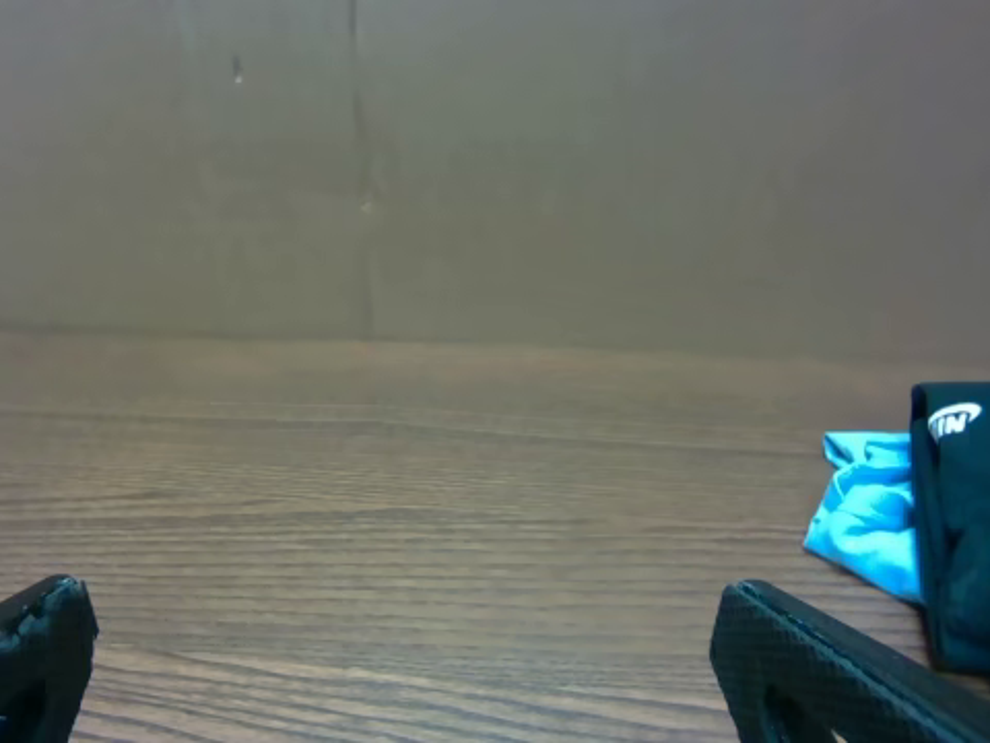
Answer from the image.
1. Robot self-check: advance 100 millimeters in gripper direction; still short of the white logo? Write 1 for yes and 0 for no.
1
2. quick check: the white logo left or right of the tool tip
Answer in a sentence.
The side of the gripper that the white logo is on is the right.
